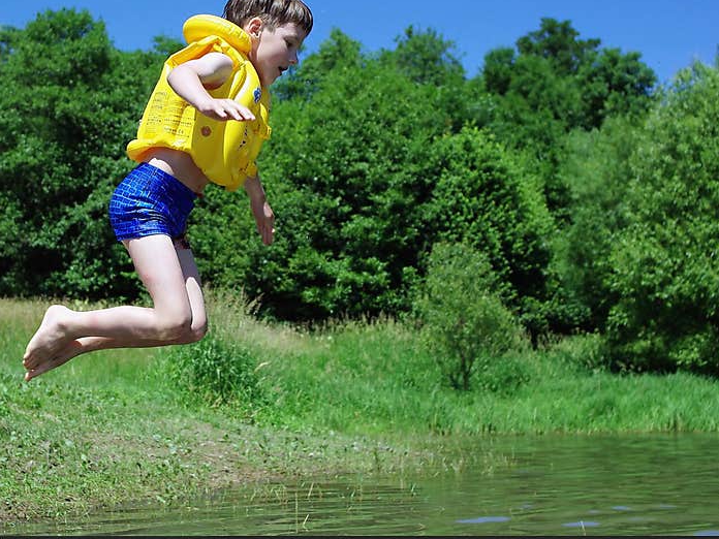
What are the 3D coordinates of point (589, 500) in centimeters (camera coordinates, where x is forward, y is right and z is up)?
(846, 178, -179)

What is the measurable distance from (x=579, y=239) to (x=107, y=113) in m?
14.8

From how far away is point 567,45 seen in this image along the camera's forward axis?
57.9 metres

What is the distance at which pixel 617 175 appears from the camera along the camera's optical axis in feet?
103

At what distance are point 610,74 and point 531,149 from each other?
35.4ft

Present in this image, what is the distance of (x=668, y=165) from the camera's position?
87.0 feet

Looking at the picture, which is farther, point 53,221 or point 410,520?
point 53,221

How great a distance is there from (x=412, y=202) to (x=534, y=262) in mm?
4543

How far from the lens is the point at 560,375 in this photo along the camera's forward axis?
23.5m

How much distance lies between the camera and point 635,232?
26407 mm

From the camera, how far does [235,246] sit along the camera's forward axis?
3117 centimetres

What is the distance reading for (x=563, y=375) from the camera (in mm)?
23548

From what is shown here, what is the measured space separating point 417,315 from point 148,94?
14342mm

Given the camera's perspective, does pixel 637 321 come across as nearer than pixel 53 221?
Yes

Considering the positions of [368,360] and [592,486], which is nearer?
[592,486]

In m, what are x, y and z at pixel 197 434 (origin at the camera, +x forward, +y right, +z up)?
(11.01, -1.65, -1.68)

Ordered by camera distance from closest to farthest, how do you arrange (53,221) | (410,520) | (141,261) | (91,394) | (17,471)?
(141,261), (410,520), (17,471), (91,394), (53,221)

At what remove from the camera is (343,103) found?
33.2 meters

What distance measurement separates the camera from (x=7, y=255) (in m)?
34.5

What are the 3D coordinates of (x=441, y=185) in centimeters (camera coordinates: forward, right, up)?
(3165, 239, 245)

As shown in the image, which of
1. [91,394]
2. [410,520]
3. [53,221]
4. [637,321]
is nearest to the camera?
[410,520]

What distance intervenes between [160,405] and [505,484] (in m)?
4.75

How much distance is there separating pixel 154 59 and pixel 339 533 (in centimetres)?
3717
